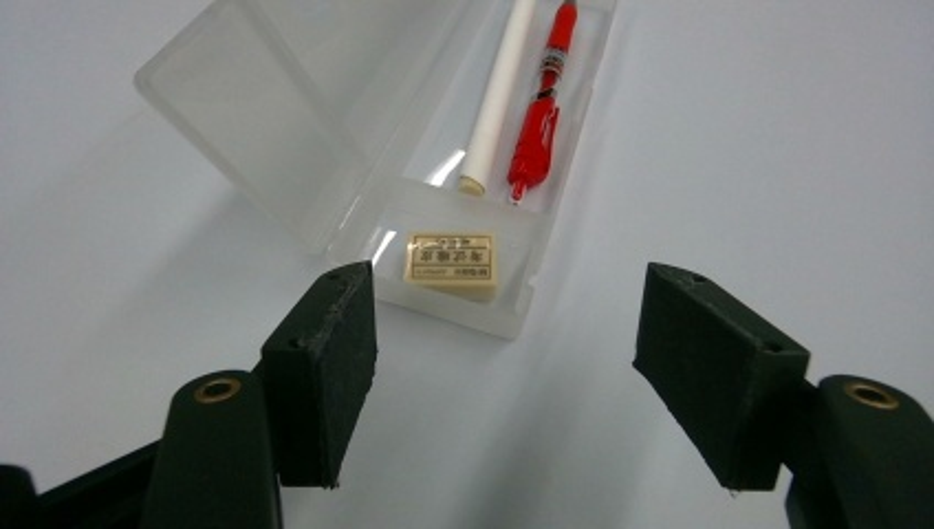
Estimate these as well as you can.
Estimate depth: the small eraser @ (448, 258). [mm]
~171 mm
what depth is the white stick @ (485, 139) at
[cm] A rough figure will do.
~20 cm
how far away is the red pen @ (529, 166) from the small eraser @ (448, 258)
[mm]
~58 mm
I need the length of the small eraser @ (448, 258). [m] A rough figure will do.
~0.03 m
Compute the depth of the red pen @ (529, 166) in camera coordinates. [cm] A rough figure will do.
~20 cm
